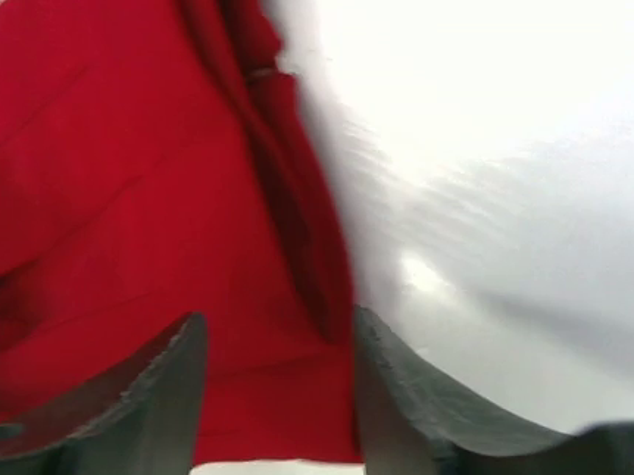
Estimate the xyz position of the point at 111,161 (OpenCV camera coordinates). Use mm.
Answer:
(-80, -30, 223)

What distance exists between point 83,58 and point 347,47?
0.335ft

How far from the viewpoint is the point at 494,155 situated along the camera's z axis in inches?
6.44

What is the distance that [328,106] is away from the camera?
18.7cm

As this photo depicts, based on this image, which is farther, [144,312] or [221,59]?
[144,312]

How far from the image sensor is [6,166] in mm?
254

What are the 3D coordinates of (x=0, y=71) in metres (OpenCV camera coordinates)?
(-0.134, -0.070, 0.239)

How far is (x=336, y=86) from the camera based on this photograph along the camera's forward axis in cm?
18.4

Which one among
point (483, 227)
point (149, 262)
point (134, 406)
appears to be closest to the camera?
point (134, 406)

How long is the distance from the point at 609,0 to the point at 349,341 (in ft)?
0.398

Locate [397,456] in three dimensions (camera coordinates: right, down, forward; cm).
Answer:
(1.1, 2.8, 7.5)

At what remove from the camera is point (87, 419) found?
79mm

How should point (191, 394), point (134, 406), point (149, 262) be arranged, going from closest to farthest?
point (134, 406) → point (191, 394) → point (149, 262)

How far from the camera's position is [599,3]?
0.143 m

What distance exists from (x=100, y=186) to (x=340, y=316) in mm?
113

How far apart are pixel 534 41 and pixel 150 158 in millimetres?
133

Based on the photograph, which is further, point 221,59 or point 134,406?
point 221,59

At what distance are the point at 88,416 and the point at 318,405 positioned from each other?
0.128 m

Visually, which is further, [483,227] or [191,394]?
[483,227]

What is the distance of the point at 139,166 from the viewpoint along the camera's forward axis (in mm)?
216

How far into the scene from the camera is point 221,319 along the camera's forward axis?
0.675ft

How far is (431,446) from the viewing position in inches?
2.54

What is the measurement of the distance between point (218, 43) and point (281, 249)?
0.225ft
